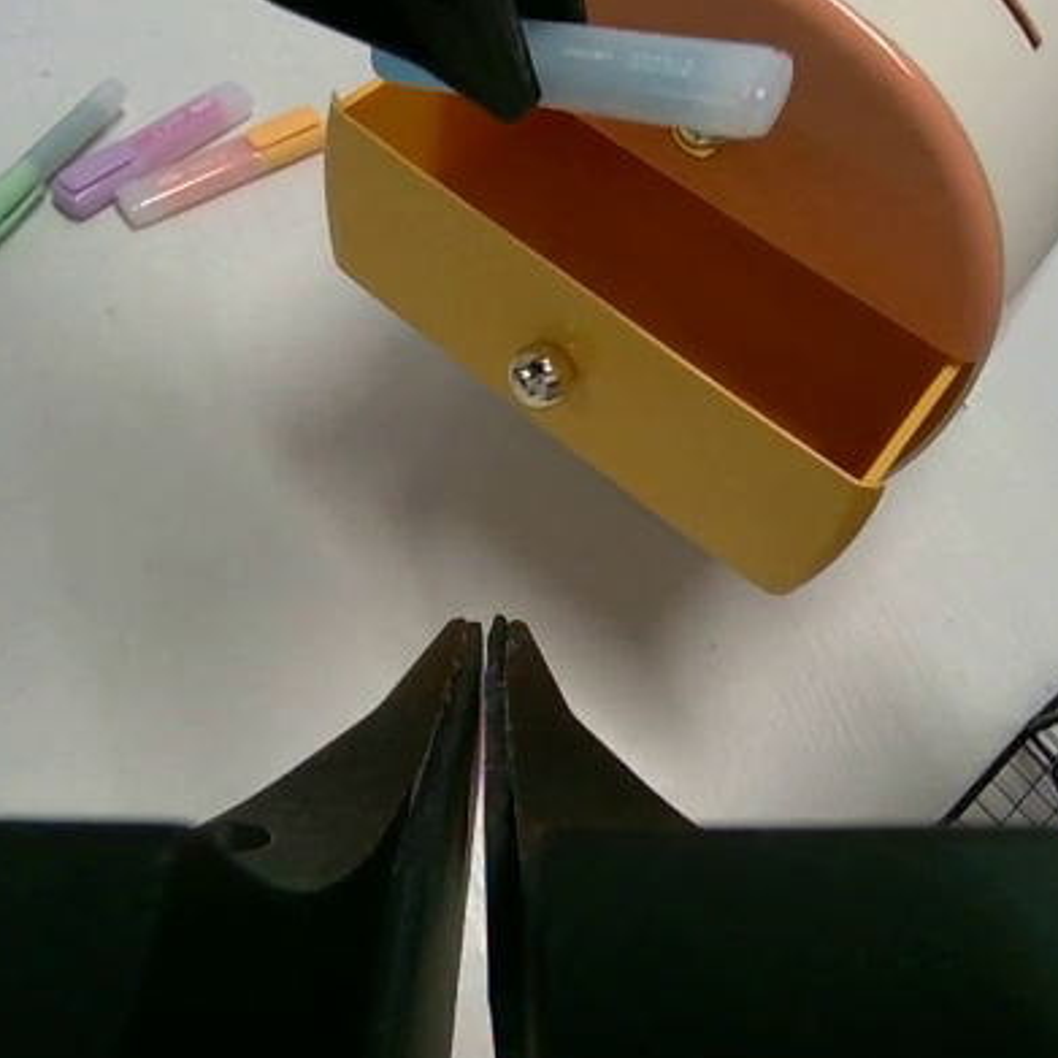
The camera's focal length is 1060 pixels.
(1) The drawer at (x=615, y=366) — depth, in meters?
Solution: 0.345 meters
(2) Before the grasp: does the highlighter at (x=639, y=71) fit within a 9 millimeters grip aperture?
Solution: Nope
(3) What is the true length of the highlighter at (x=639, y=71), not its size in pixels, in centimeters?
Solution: 6.4 centimeters
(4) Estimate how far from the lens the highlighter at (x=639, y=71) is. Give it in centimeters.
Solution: 25.9 centimeters
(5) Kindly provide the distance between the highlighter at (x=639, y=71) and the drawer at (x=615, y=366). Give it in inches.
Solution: 4.1 inches
